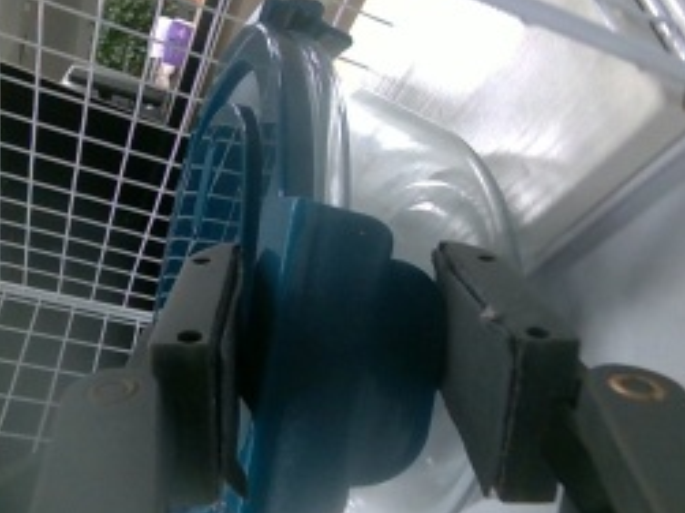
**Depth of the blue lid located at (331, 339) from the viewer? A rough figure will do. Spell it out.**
three inches

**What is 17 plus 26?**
43

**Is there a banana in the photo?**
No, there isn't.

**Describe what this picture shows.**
A dark two-fingered gripper is closed around part of a blue plastic object, next to a clear plastic container and white wire racks.

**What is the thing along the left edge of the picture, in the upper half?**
It is a white wire grid, like the side of a rack or basket.

